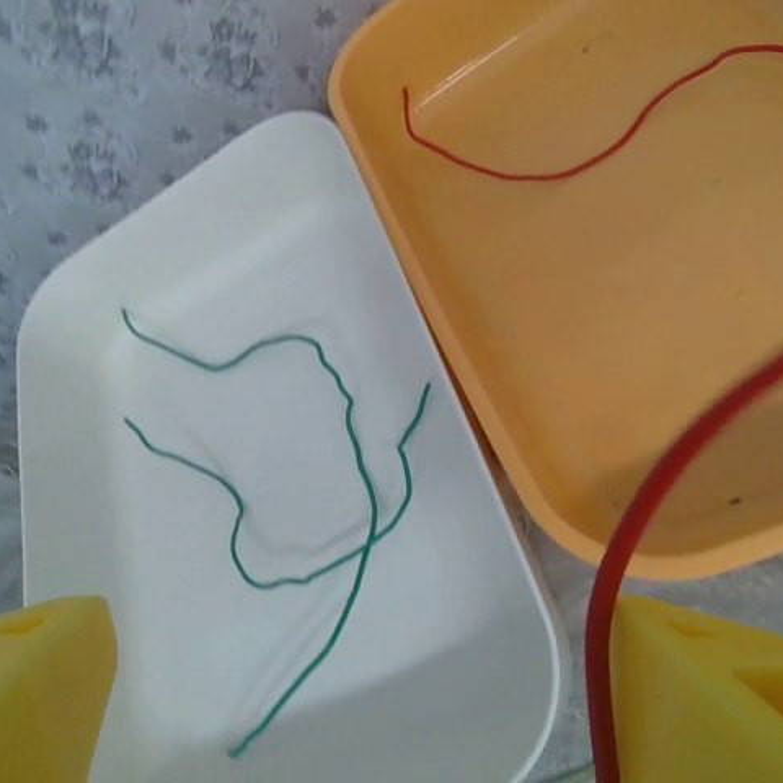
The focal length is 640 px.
1. Between the white tray at (437, 689) and the orange tray at (601, 300), which lies closer to the gripper fingers? Answer in a sentence.
Of the white tray at (437, 689) and the orange tray at (601, 300), the one with less distance to the fingertips is the white tray.
